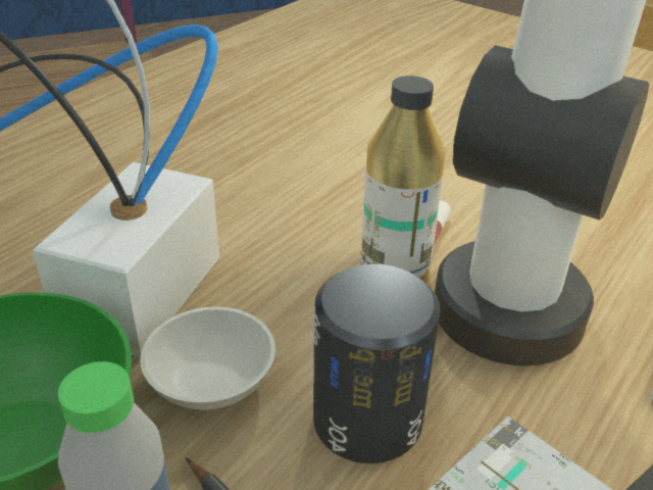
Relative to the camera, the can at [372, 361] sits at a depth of 40 centimeters.
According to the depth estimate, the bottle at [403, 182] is 53 centimeters from the camera.
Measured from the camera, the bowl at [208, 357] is 53 centimeters away.
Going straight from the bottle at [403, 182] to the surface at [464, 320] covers 11 centimeters.
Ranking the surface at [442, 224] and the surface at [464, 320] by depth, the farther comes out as the surface at [442, 224].
